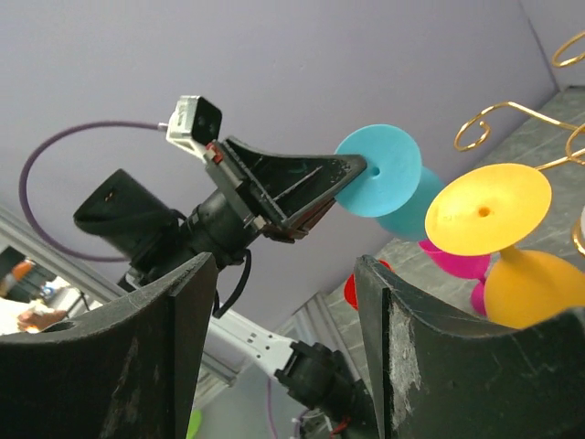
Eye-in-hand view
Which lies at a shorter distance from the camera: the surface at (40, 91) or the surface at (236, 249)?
The surface at (236, 249)
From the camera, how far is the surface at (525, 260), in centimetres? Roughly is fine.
~25 cm
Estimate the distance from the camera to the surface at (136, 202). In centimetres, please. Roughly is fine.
~29 cm
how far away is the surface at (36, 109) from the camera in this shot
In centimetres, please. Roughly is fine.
~62 cm
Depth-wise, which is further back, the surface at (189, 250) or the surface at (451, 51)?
The surface at (451, 51)
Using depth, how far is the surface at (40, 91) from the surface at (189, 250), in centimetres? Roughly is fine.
~53 cm
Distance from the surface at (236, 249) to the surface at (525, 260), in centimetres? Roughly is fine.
~22 cm
